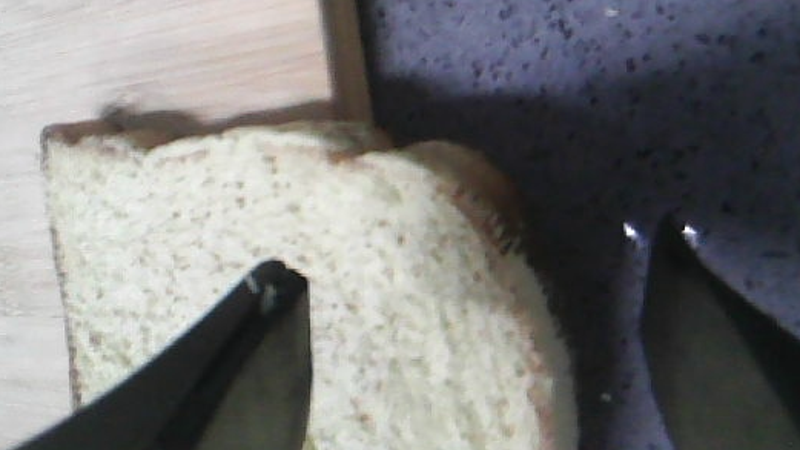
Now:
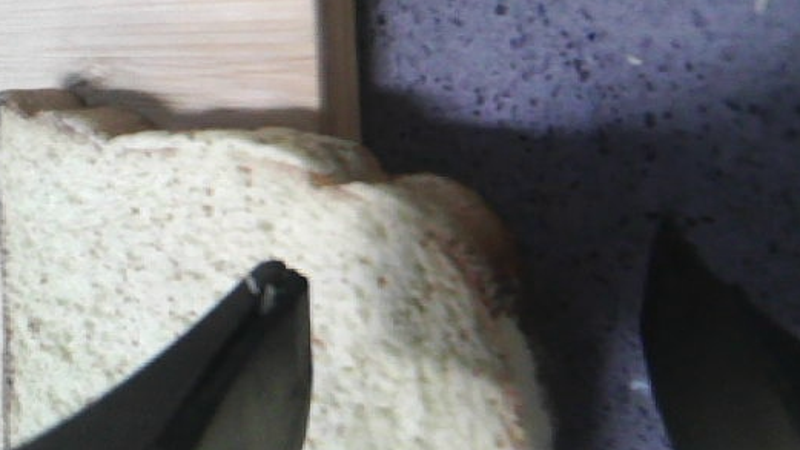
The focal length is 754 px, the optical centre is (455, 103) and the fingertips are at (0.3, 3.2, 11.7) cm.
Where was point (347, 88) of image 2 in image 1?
[356, 79]
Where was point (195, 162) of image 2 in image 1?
[225, 159]
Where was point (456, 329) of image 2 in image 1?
[470, 272]
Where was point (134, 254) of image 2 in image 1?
[178, 255]
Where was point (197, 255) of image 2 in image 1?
[235, 245]
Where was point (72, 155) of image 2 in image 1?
[115, 173]
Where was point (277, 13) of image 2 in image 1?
[286, 17]
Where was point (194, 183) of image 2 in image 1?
[226, 179]
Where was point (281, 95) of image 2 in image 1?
[297, 92]
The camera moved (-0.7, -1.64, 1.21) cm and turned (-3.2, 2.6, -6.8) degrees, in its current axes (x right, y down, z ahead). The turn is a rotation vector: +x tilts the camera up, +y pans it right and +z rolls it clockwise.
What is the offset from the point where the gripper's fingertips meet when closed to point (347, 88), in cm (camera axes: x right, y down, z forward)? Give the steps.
Same point in image 1: (356, 79)
Lens distortion: small
Without the rotation = (356, 79) rotated by (3.2, -2.6, 6.8) degrees = (327, 23)
Shift in y = 23 - 88 = -65 px
Pixels from centre = 23 - 103 = -80 px
Depth = (focal length * move down - pixels from centre * move ahead) / shift = (754 * (-1.64) - (-80) * 1.21) / (-65) = (-1236.56 - (-96.8)) / (-65) = -1139.76 / (-65) = 17.5 cm
Right of the camera = (x - centre x) * depth / focal length = (347 - 455) * 17.5 / 754 = -2.5 cm
Down from the camera = (y - centre y) * depth / focal length = (88 - 103) * 17.5 / 754 = -0.3 cm
From the fingertips = (right, down, depth) - fingertips = (-2.5, -0.3, 17.5) - (0.3, 3.2, 11.7) = (-2.8, -3.5, 5.8) cm
Would the fingertips close on that exact spot? no
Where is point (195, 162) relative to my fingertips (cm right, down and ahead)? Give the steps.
Same point in image 1: (225, 159)
Lens distortion: small
Without the rotation = (225, 159) rotated by (3.2, -2.6, 6.8) degrees = (185, 87)
Shift in y = 87 - 162 = -75 px
Pixels from centre = 87 - 103 = -16 px
Depth = (focal length * move down - pixels from centre * move ahead) / shift = (754 * (-1.64) - (-16) * 1.21) / (-75) = (-1236.56 - (-19.36)) / (-75) = -1217.2 / (-75) = 16.2 cm
Right of the camera = (x - centre x) * depth / focal length = (195 - 455) * 16.2 / 754 = -5.6 cm
Down from the camera = (y - centre y) * depth / focal length = (162 - 103) * 16.2 / 754 = 1.3 cm
From the fingertips = (right, down, depth) - fingertips = (-5.6, 1.3, 16.2) - (0.3, 3.2, 11.7) = (-5.9, -1.9, 4.5) cm
Would the fingertips close on that exact spot? no
